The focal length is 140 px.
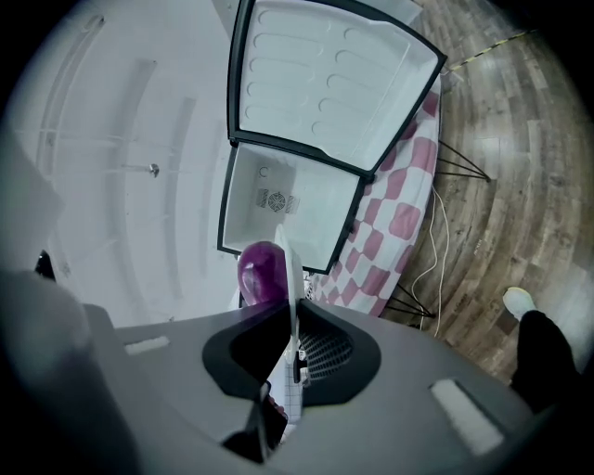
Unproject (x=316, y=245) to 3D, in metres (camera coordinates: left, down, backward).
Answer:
(-0.102, 0.056, -0.735)

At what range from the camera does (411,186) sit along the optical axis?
279 mm

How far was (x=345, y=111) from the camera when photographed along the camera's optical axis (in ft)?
0.883

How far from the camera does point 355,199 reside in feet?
1.596

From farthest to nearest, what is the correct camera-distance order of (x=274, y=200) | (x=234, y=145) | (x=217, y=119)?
(x=217, y=119) → (x=274, y=200) → (x=234, y=145)

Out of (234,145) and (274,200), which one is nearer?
(234,145)

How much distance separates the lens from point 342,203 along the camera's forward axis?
0.529m

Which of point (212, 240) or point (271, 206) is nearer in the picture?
point (271, 206)

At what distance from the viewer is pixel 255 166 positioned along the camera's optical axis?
58.5 cm

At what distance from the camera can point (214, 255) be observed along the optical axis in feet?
10.680

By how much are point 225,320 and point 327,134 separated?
425 millimetres

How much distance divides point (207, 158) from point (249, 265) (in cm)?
398.3

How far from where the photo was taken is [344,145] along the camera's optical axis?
13.18 inches

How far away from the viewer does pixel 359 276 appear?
1.325 ft

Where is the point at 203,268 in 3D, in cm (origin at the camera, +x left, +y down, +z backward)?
(252.3, 90.9, -330.5)

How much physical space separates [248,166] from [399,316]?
1398 millimetres

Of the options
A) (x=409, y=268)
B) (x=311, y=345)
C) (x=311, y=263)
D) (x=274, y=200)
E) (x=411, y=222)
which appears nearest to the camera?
(x=311, y=345)

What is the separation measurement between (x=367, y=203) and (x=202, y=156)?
153.86 inches

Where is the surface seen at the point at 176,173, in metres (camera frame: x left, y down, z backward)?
(2.900, -1.463, -2.589)

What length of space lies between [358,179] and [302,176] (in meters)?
0.282

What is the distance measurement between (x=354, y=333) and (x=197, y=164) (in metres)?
4.019

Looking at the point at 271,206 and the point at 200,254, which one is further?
the point at 200,254

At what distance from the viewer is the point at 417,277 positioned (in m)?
0.829
